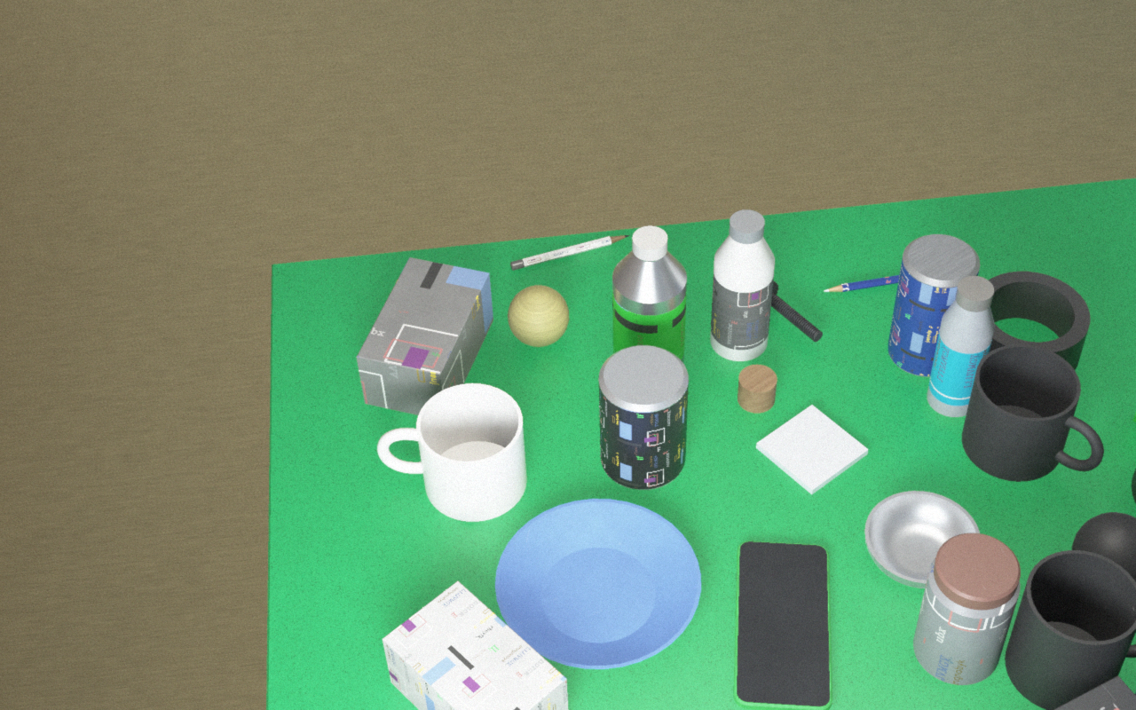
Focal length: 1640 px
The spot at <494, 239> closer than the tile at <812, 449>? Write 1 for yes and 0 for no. 0
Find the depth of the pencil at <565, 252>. 1.60 m
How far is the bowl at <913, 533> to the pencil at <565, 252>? 0.45 m
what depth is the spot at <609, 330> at 1.54 m
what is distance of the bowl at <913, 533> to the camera 1.36 m
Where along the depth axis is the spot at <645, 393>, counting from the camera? 1.33 m
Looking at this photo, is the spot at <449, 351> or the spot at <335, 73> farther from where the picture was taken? the spot at <335, 73>
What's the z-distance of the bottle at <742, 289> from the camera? 1.44 m
